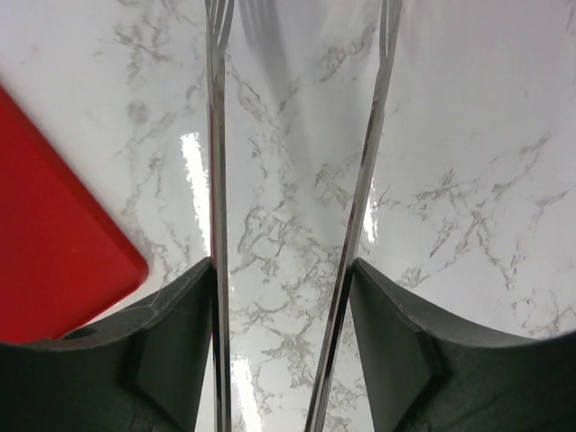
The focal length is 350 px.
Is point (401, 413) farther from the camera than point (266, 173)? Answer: No
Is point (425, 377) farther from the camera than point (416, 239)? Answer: No
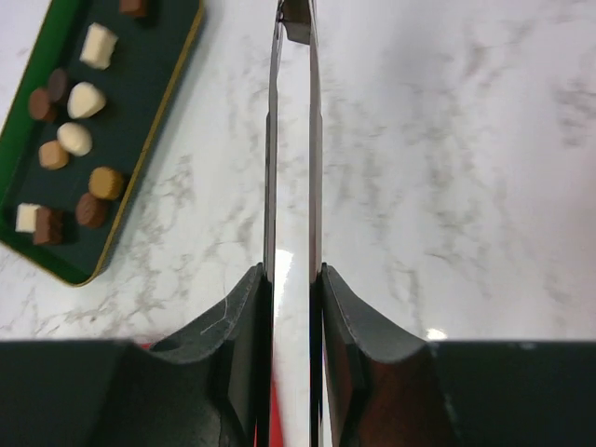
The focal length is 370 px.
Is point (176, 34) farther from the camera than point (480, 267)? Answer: Yes
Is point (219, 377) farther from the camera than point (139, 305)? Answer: No
